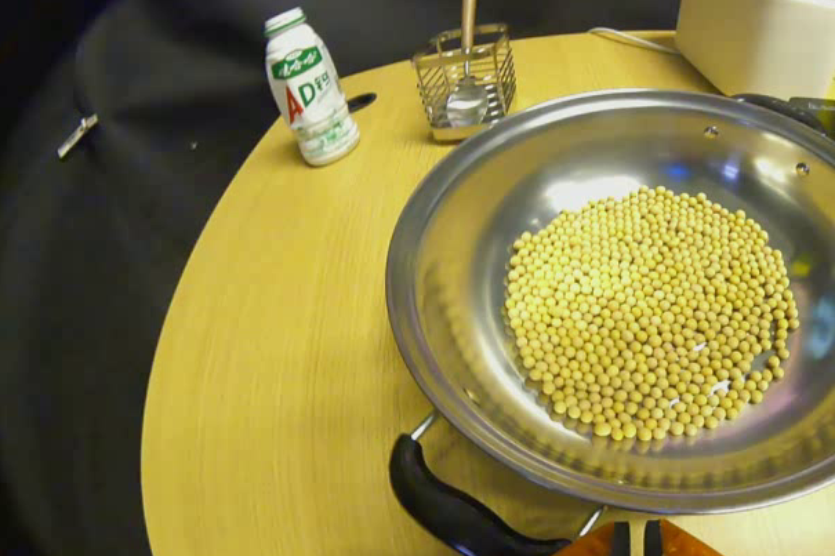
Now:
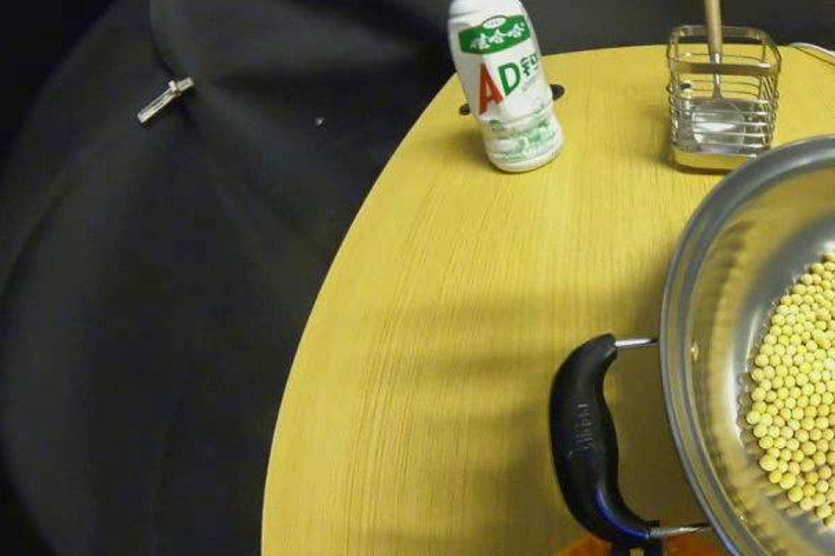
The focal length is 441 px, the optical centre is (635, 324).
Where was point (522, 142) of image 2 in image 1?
[322, 141]
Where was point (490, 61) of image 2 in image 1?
[292, 83]
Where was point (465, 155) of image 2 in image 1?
[290, 157]
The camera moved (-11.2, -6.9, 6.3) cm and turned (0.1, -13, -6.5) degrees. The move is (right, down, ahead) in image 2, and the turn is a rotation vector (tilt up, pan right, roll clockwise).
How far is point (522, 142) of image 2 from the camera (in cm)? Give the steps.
Same point in image 1: (322, 141)
Lens distortion: too large to triangulate
Estimated depth ≈ 30.1 cm
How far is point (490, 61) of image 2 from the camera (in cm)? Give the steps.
Same point in image 1: (292, 83)
Lens distortion: too large to triangulate
Estimated depth ≈ 23.4 cm
